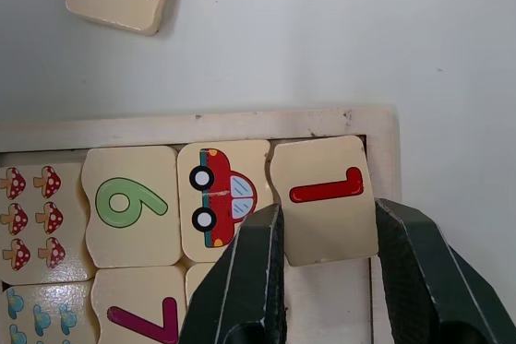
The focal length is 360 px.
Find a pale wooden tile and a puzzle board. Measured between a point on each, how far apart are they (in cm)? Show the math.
Pale wooden tile: pixel (129, 183), depth ≈ 10.9 cm
Puzzle board: pixel (318, 322), depth ≈ 11.4 cm
Difference in the image plane ≈ 7.2 cm
Depth difference = 11.4 − 10.9 = 0.5 cm
Straight-line distance = √(difference in the image plane² + depth difference²) = √(7.2² + 0.5²) = 7.2 cm
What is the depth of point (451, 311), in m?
0.061
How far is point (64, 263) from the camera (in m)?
0.110
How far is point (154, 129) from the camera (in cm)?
11.0
